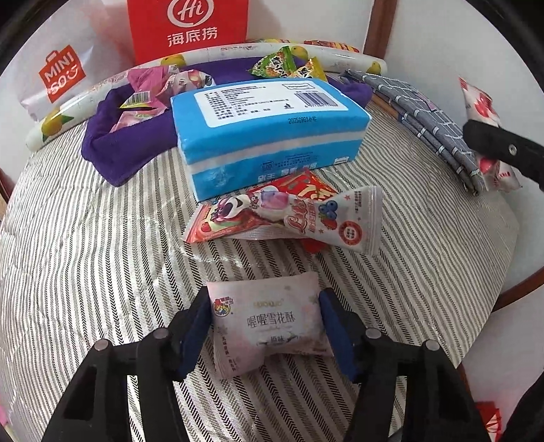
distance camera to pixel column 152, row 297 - 11.3cm
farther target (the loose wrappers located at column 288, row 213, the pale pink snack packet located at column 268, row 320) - the loose wrappers
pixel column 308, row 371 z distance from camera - 9.8cm
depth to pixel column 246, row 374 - 9.5cm
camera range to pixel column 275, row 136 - 13.9cm
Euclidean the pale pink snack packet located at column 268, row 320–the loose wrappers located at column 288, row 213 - 5.9cm
